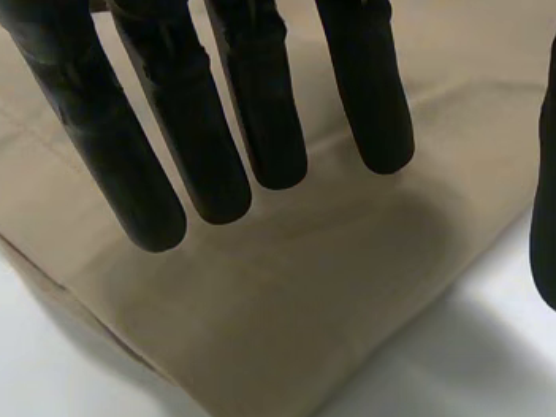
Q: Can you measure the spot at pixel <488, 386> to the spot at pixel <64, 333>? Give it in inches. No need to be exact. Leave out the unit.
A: 6
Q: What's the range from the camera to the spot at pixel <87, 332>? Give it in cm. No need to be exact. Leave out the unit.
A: 21
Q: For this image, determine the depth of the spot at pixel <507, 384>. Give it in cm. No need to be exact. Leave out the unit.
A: 16
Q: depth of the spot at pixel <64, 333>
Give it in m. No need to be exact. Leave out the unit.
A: 0.21
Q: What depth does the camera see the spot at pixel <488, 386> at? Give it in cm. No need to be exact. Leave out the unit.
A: 16
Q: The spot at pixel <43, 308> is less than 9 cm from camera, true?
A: No.
